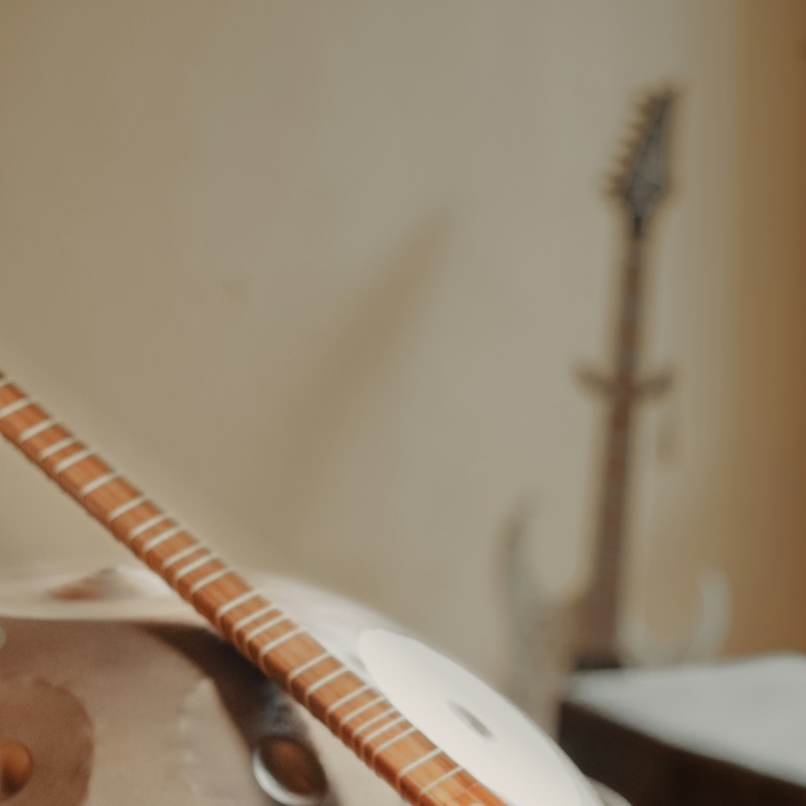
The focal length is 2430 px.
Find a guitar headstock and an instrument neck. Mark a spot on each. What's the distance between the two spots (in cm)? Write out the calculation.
Guitar headstock: pixel (645, 157), depth ~ 261.4 cm
Instrument neck: pixel (614, 474), depth ~ 266.7 cm
Difference in the image plane ~ 33.8 cm
Depth difference = 266.7 - 261.4 = 5.3 cm
Total distance = sqrt(difference in the image plane**2 + depth difference**2) = sqrt(33.8**2 + 5.3**2) = 34.2 cm
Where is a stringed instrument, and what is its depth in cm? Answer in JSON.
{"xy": [620, 391], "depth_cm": 264.2}
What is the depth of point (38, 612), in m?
1.289
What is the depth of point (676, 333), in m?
2.822
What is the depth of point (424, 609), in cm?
267.3
